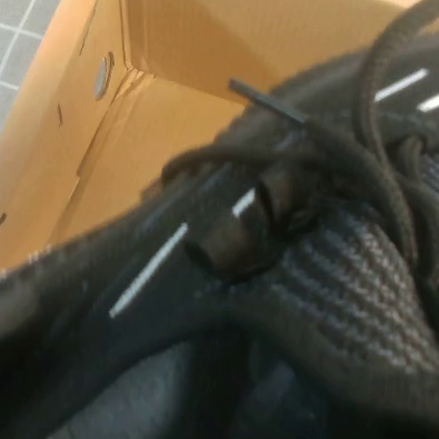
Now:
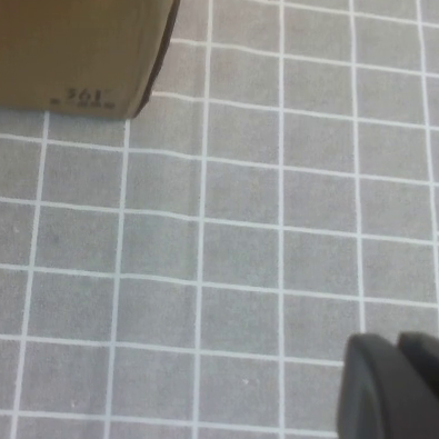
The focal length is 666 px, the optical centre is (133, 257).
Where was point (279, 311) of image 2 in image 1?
out of view
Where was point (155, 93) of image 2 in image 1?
out of view
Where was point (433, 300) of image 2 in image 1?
out of view
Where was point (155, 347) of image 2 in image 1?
out of view
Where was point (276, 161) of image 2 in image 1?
out of view
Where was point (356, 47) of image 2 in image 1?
out of view
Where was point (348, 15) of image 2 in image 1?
out of view
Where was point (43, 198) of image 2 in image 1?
out of view
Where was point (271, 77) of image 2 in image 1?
out of view
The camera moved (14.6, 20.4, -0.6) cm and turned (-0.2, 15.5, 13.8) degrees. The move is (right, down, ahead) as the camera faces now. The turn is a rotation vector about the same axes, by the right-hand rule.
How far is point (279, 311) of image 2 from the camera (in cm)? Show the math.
Match in image 1: out of view, so can't triangulate
Depth by eye ~ 38.3 cm
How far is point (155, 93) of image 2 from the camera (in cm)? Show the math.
Match in image 1: out of view, so can't triangulate
Depth by eye ~ 41.2 cm
